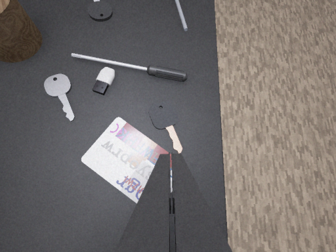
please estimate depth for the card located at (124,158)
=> 17.0 centimeters
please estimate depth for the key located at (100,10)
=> 21.3 centimeters
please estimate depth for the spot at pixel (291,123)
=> 115.8 centimeters
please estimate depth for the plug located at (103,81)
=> 18.3 centimeters
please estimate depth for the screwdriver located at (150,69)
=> 19.0 centimeters
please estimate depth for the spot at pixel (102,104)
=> 18.4 centimeters
